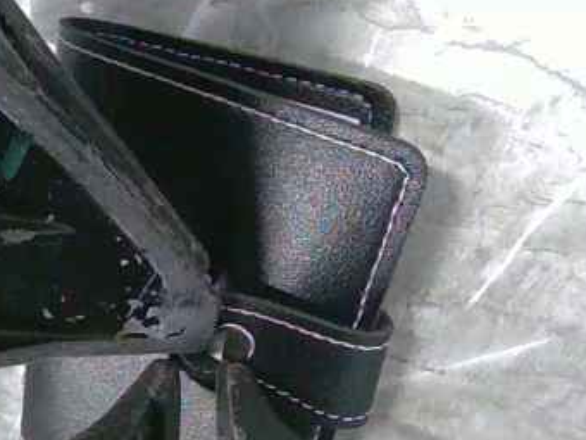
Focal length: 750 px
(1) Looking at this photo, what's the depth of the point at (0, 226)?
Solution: Approx. 0.107 m
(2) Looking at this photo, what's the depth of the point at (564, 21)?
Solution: Approx. 0.128 m
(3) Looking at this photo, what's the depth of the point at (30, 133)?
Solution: Approx. 0.099 m
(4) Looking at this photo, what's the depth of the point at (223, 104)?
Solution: Approx. 0.134 m
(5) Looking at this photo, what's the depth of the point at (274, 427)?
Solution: Approx. 0.104 m
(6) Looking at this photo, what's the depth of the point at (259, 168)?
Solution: Approx. 0.134 m
